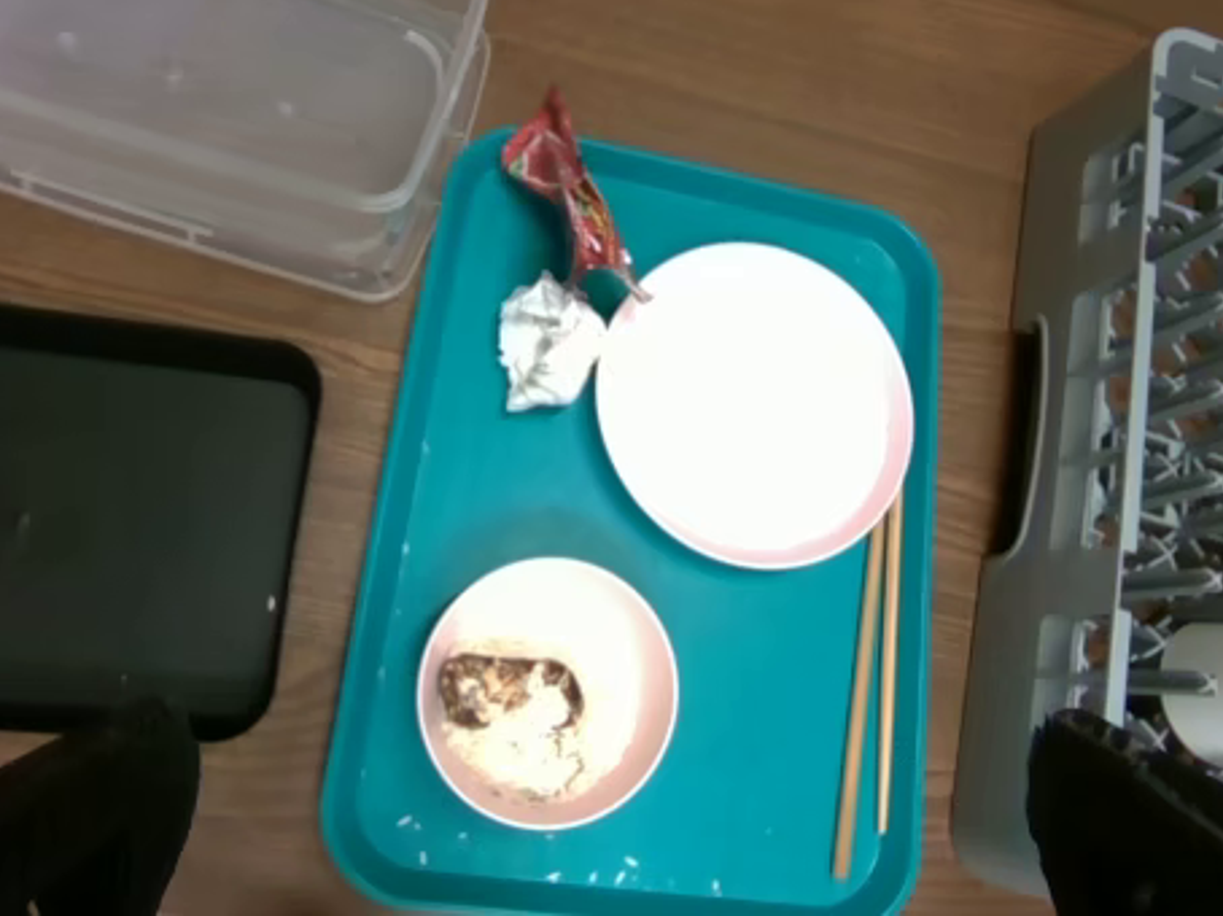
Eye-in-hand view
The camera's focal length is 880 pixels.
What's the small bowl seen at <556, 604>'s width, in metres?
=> 0.124
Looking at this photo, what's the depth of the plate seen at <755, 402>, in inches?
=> 19.8
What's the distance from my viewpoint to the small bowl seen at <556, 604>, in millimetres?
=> 442
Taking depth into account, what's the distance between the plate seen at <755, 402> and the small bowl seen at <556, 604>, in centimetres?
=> 16.4
